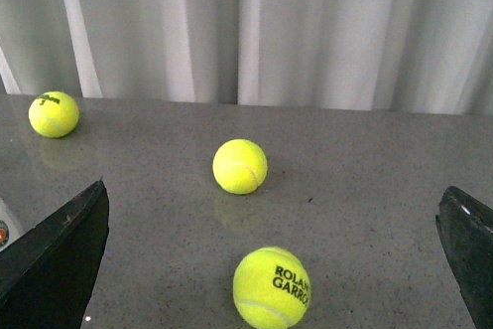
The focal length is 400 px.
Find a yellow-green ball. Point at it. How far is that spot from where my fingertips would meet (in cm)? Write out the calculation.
Where the fingertips would meet: at (265, 195), depth ≈ 10.0 cm
Yellow-green ball: at (272, 285), depth ≈ 32.2 cm
Ahead = object depth - fingertip depth = 32.2 - 10.0 = 22.2 cm
Right of the fingertips ≈ 2.3 cm
Down from the fingertips ≈ 12.4 cm
Distance = √(ahead² + right² + down²) = √(22.2² + 2.3² + 12.4²) = 25.5 cm
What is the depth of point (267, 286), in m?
0.322
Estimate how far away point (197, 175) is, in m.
0.526
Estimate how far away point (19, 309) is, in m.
0.067
